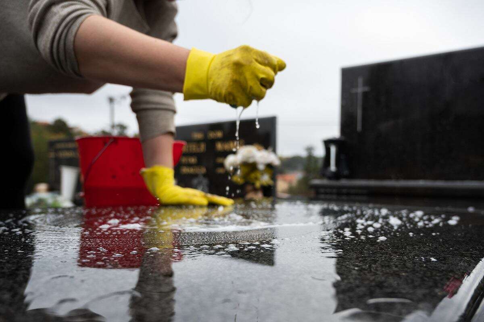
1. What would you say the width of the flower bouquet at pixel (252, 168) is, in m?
0.25 m.
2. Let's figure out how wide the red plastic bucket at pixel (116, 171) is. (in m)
0.27 m.
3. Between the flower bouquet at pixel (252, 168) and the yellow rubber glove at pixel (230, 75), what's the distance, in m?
1.52 m.
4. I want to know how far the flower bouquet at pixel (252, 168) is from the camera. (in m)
2.24 m.
